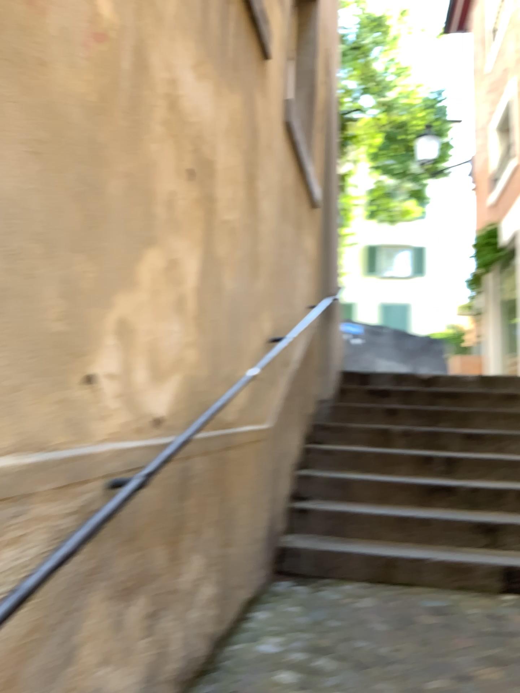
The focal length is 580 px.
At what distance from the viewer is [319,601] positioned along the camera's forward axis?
2605 mm

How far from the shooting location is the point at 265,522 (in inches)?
117

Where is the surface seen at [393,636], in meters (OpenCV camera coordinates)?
(0.51, 1.13, 2.25)

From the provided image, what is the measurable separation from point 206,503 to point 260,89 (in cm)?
200

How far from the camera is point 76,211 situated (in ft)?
3.87

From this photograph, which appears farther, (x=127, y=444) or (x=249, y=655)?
(x=249, y=655)

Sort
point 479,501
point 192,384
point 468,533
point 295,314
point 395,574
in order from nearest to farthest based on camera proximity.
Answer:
1. point 192,384
2. point 395,574
3. point 468,533
4. point 479,501
5. point 295,314

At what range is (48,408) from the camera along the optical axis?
1086 mm

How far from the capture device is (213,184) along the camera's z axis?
2084mm

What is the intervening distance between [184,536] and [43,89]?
127 centimetres

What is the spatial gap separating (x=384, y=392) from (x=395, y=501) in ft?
4.69

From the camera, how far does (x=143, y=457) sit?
1429mm

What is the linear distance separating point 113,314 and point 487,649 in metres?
1.87

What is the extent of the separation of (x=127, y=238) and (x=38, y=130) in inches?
15.1

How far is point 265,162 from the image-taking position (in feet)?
9.84

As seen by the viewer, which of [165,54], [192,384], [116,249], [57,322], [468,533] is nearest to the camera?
[57,322]

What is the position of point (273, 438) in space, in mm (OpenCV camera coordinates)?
(68, 514, 3178)

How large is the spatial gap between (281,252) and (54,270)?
2.54 m

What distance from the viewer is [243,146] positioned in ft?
8.33

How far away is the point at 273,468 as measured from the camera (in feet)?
10.4

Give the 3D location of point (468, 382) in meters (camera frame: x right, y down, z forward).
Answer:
(1.73, 0.31, 4.85)

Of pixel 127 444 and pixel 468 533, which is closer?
pixel 127 444
